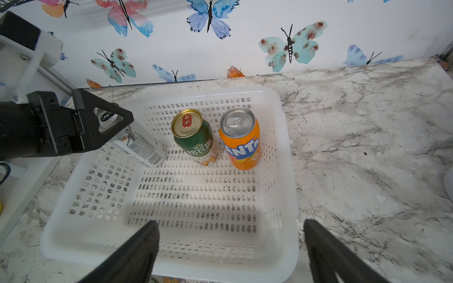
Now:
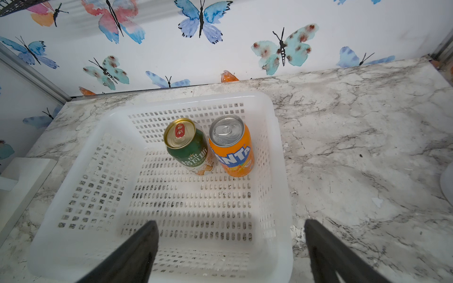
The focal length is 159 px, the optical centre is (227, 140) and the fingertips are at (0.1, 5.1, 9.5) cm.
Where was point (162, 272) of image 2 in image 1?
[171, 258]
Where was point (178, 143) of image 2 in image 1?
[184, 132]
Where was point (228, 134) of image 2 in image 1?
[239, 126]
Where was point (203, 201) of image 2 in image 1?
[209, 193]
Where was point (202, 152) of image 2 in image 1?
[208, 142]
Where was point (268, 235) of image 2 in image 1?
[272, 228]
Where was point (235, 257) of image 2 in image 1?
[240, 247]
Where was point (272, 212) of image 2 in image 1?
[277, 205]
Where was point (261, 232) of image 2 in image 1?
[266, 224]
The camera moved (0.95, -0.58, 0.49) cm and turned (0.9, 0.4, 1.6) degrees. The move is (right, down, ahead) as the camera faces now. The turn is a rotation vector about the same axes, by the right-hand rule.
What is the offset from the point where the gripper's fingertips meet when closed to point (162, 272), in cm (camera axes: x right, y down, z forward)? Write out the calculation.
Same point in image 1: (171, 258)
Lens distortion: small
With the camera's turn undone = (171, 258) rotated by (-0.9, -0.4, -1.6) degrees = (172, 264)
Disparity in x = 172 − 162 = 10 px
Pixels from centre = 172 − 227 = -55 px
Depth = (focal length × move right − pixels from centre × move ahead) / disparity = (159 × 0.95 − (-55) × 0.49) / 10 = (151.05 − (-26.95)) / 10 = 178 / 10 = 17.8 cm
Right of the camera ≈ -7.3 cm
Down from the camera ≈ 13.9 cm
Offset = (right, down, depth) − fingertips = (-7.3, 13.9, 17.8) − (0.1, 5.1, 9.5) = (-7.4, 8.8, 8.3) cm
Is that point where the fingertips would close? no
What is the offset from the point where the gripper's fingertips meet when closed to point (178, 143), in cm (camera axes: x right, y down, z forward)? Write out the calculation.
Same point in image 1: (184, 132)
Lens distortion: small
With the camera's turn undone = (184, 132) rotated by (-0.9, -0.4, -1.6) degrees = (183, 136)
Disparity in y = 136 − 143 = -7 px, too small to triangulate
Depth ≈ 23.8 cm
Right of the camera ≈ -7.4 cm
Down from the camera ≈ 0.3 cm
Offset = (right, down, depth) − fingertips = (-7.4, 0.3, 23.8) − (0.1, 5.1, 9.5) = (-7.5, -4.8, 14.3) cm
Is that point where the fingertips would close? no
